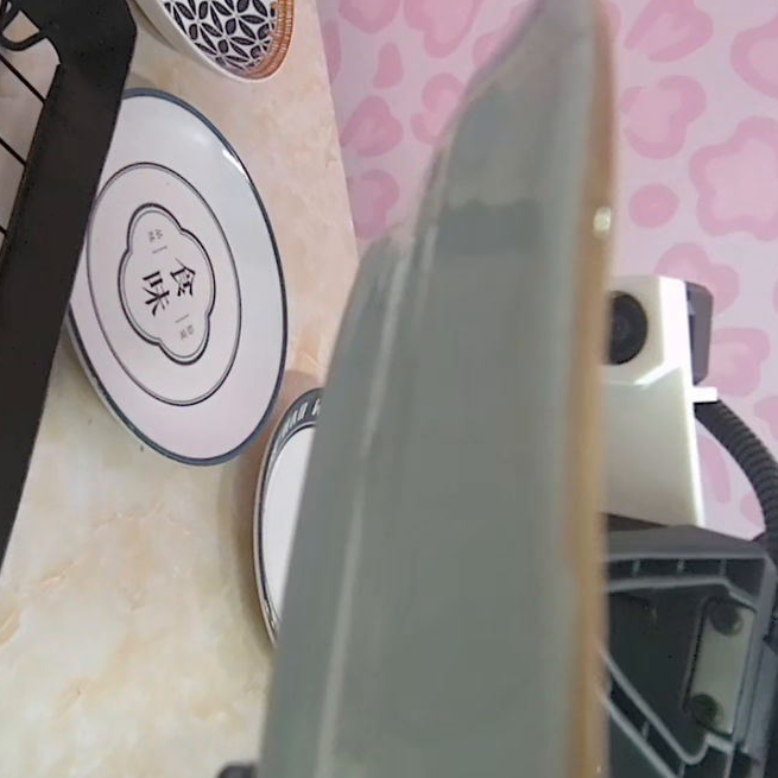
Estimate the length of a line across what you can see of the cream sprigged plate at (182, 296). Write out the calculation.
Physical size ≈ 19.0 cm
Opposite edges: (150, 445), (223, 139)
Size in the image = √((223 - 150)² + (445 - 139)²) = 315 px
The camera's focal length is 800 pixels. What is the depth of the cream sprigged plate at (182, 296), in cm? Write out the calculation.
Depth = focal length × physical size / size in the image = 800 × 19.0 / 315 = 48.3 cm
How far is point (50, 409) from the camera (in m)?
0.376
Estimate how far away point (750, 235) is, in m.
0.623
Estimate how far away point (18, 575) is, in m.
0.350
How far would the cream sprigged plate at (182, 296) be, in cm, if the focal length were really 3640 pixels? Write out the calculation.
Depth = focal length × physical size / size in the image = 3640 × 19.0 / 315 = 219.6 cm
